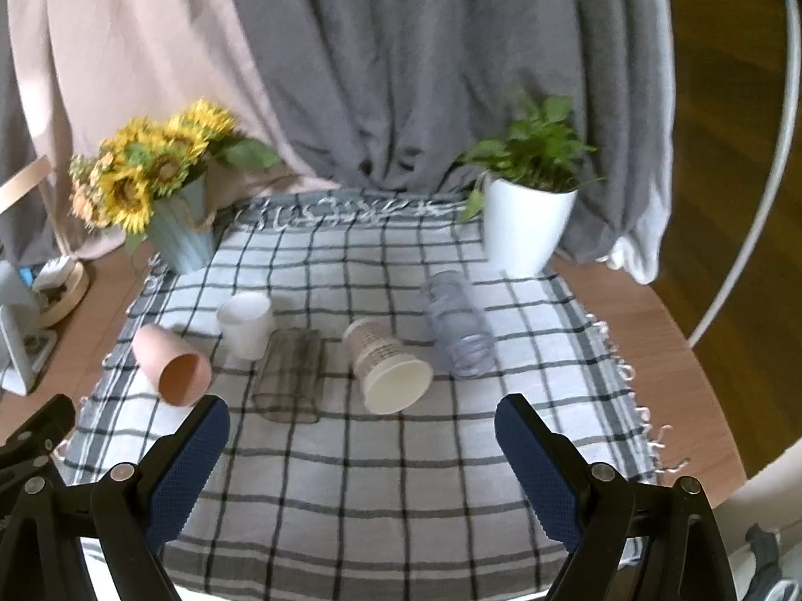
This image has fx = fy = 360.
> What's the depth of the checked cloth in this frame (centimetres)? Number only.
30.7
> Which has the lower depth value, the white potted plant or the paper cup at pixel (x=388, y=364)?
paper cup
> Roughly how long would you say the paper cup at pixel (x=388, y=364) is (centimetres)? Number only.
10.4
> What's the depth of the white cup at pixel (x=245, y=324) in this frame (centimetres)? Number only.
37.4
> What's the grasp width for the paper cup at pixel (x=388, y=364) (centimetres)? Number only.
6.4
> For the wooden table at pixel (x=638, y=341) and the blue vase, whose distance to the camera is larger?
blue vase
